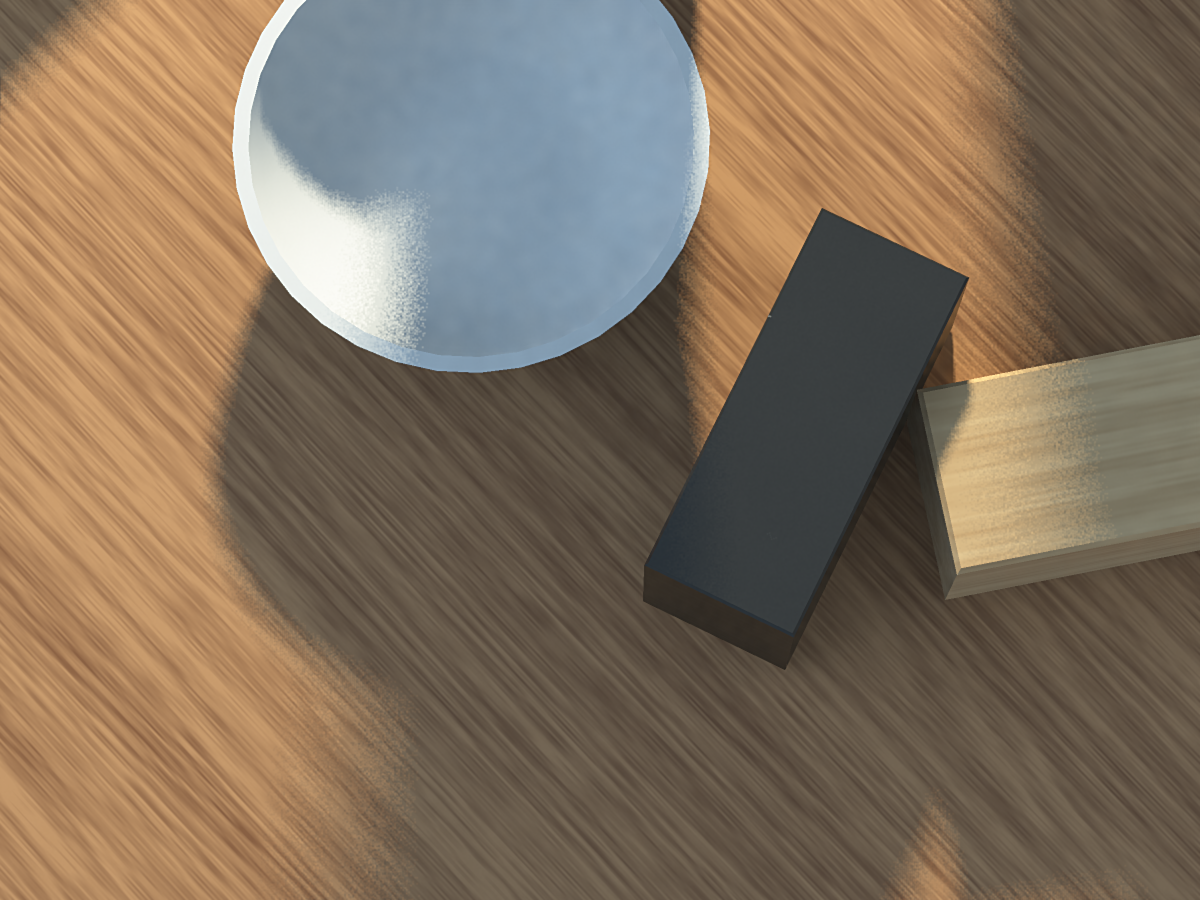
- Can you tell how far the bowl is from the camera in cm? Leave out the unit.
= 79.4
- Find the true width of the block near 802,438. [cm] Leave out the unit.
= 3.1
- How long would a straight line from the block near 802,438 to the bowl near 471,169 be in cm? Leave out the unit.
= 9.5
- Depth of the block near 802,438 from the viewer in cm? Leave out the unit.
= 74.6
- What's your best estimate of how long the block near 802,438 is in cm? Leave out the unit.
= 8.2
